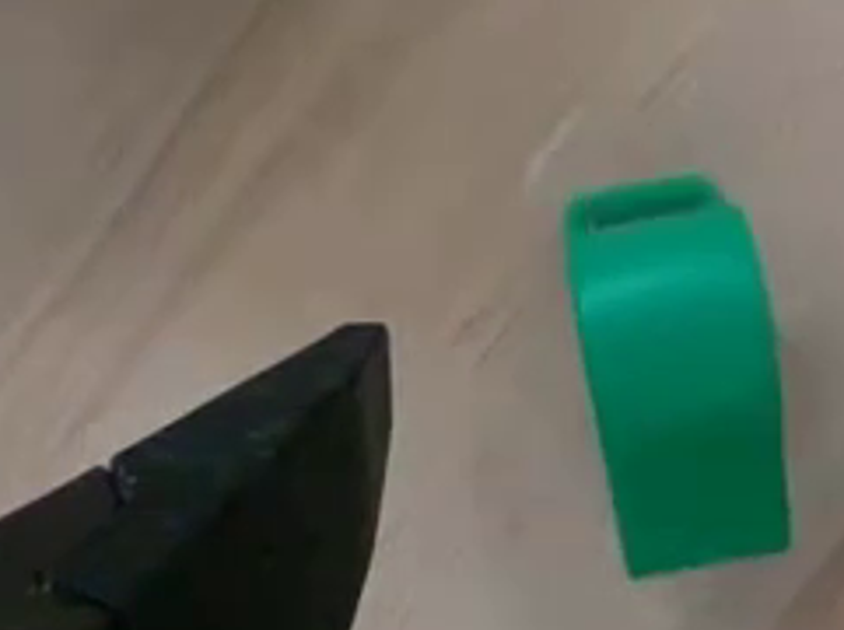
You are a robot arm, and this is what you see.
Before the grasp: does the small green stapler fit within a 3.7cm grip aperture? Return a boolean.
true
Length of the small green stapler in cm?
approx. 3.9cm
